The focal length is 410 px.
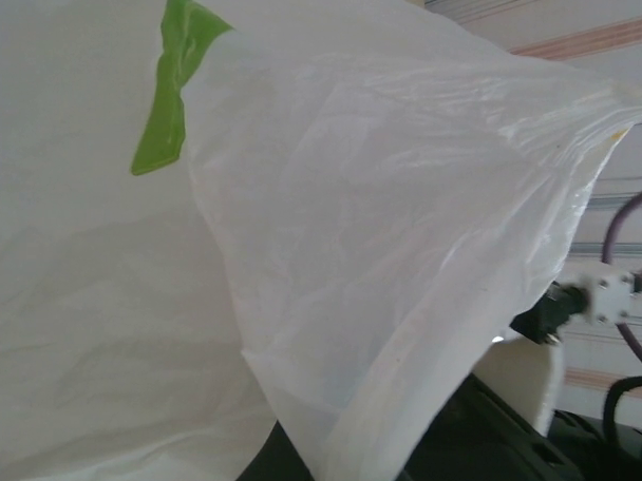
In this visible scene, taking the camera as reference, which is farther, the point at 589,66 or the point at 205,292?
the point at 589,66

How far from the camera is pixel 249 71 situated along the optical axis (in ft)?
0.882

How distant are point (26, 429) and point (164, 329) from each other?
81mm

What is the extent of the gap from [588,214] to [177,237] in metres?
0.610

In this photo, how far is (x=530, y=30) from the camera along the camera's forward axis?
0.592m

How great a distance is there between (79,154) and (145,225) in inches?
2.08

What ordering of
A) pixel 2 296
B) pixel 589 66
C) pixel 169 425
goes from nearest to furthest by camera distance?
pixel 2 296 → pixel 169 425 → pixel 589 66

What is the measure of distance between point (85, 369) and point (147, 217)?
92 millimetres

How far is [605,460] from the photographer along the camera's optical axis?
0.180 metres

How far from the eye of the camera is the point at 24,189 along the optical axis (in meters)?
0.208

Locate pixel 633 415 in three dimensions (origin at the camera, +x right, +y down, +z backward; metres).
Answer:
(0.486, 0.272, -0.638)

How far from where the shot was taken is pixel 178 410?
24.9cm

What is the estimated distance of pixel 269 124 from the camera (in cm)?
26.0

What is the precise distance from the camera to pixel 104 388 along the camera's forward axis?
23.0 centimetres

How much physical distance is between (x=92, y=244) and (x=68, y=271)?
19mm

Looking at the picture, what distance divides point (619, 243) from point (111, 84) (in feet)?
2.226

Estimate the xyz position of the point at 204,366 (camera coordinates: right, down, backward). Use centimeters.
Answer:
(-7.4, 8.0, -25.9)

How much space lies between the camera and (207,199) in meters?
0.252

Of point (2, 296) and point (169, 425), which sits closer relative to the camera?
point (2, 296)

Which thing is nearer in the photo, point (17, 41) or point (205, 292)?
point (17, 41)

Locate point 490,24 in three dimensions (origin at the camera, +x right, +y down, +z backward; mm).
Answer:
(257, -328, -620)

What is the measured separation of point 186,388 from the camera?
0.253m

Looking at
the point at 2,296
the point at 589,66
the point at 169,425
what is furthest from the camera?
the point at 589,66
